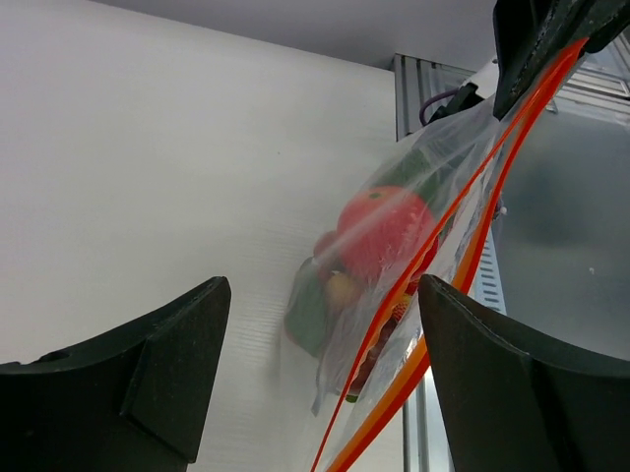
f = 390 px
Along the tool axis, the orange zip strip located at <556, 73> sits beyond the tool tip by 2.8 inches.
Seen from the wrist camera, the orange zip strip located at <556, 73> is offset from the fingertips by 3.7 inches to the right.
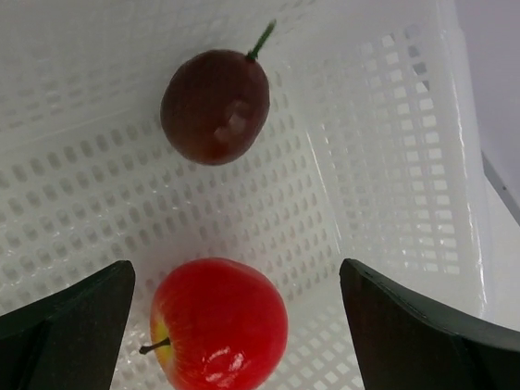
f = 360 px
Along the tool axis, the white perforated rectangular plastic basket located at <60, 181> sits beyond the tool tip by 2.7 inches.
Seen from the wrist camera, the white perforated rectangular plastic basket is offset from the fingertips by 3.9 inches to the left.
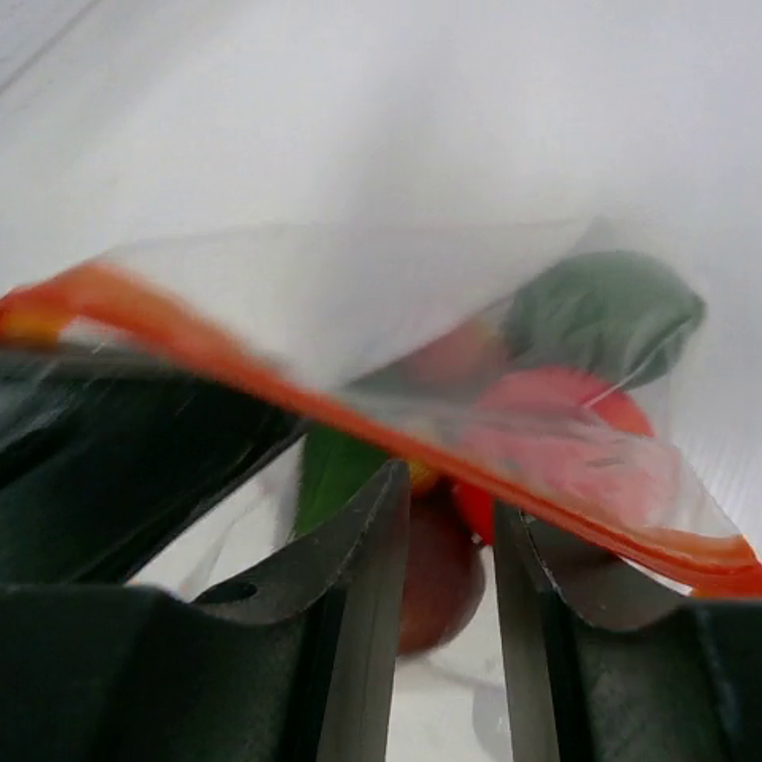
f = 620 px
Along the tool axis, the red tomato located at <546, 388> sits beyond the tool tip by 5.2 inches.
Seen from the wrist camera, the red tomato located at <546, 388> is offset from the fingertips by 1.9 inches to the right.
